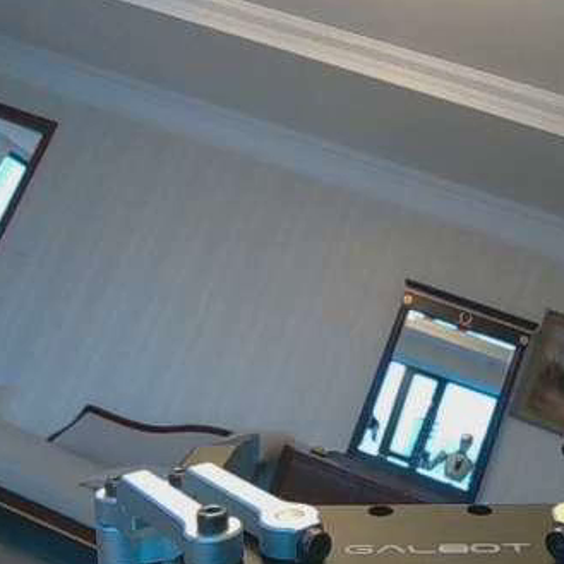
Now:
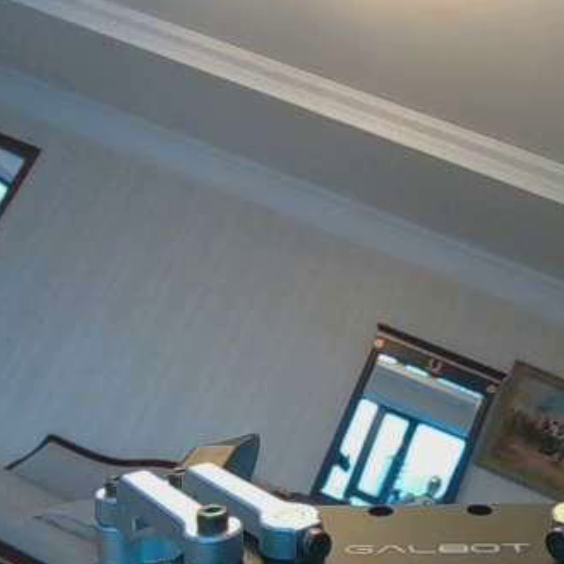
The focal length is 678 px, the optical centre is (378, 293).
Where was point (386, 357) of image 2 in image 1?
[415, 313]
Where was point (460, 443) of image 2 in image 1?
[490, 400]
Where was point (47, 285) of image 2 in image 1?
[73, 259]
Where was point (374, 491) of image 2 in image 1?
[406, 451]
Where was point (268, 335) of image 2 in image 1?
[296, 297]
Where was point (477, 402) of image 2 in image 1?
[509, 354]
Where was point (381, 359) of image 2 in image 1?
[410, 315]
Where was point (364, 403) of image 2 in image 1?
[393, 365]
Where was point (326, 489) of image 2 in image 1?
[362, 447]
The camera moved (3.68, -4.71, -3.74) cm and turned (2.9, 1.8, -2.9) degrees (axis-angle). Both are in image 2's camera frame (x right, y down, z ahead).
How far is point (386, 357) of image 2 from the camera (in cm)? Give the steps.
Same point in image 1: (415, 313)
Lens distortion: small
Without the rotation = (415, 313) rotated by (-2.9, -1.8, 2.9) degrees = (392, 349)
Disparity in y = 349 - 357 = -8 px, too small to triangulate
Depth ≈ 377.7 cm
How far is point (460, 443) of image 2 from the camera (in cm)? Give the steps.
Same point in image 1: (490, 400)
Lens distortion: small
Without the rotation = (490, 400) rotated by (-2.9, -1.8, 2.9) degrees = (463, 440)
Disparity in x = 463 - 460 = 3 px, too small to triangulate
Depth ≈ 367.8 cm
